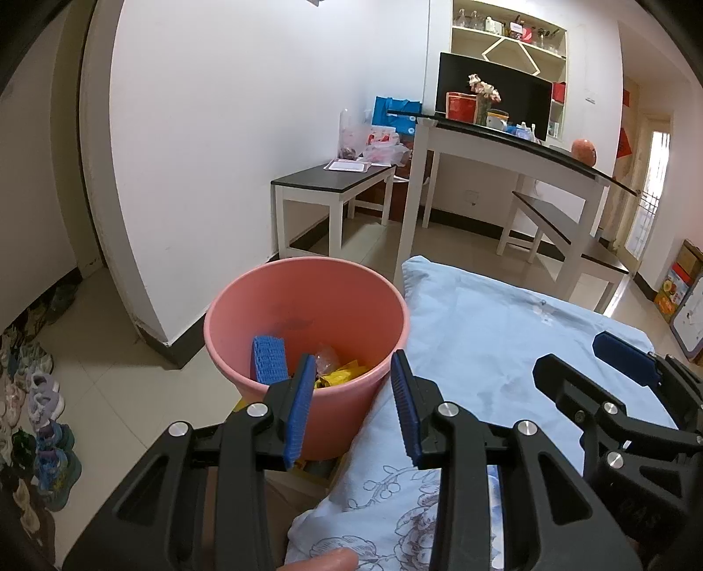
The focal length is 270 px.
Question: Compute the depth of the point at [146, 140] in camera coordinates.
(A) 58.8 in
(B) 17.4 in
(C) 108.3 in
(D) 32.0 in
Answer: (B)

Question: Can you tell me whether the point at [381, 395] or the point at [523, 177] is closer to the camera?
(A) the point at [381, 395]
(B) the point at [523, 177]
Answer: (A)

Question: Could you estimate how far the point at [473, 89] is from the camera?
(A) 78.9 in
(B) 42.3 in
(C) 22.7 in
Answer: (B)

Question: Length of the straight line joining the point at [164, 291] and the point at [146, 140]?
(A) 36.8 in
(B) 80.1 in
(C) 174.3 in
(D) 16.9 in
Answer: (D)

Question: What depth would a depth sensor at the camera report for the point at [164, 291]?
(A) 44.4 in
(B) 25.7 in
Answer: (B)

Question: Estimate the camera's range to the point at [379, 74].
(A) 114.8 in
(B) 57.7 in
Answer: (B)

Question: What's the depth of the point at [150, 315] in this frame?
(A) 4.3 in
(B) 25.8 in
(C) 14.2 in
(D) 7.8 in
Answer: (B)

